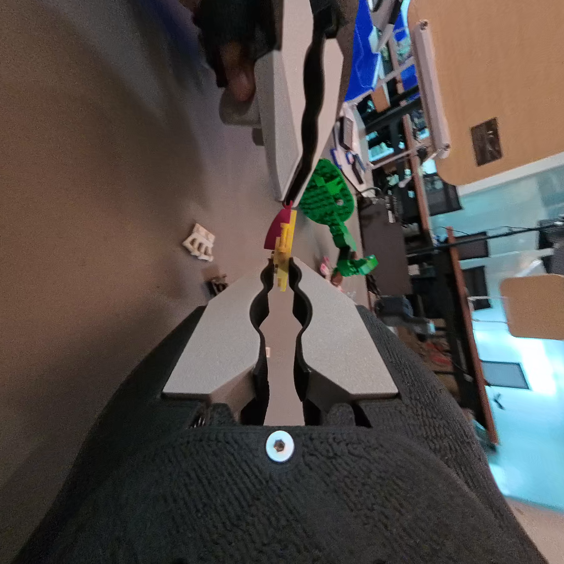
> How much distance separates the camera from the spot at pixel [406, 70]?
183.9 centimetres
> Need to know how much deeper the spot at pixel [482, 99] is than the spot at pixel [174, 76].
23.5 centimetres
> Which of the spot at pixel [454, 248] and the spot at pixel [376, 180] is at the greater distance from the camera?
the spot at pixel [376, 180]
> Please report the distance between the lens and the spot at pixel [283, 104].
11.5 centimetres
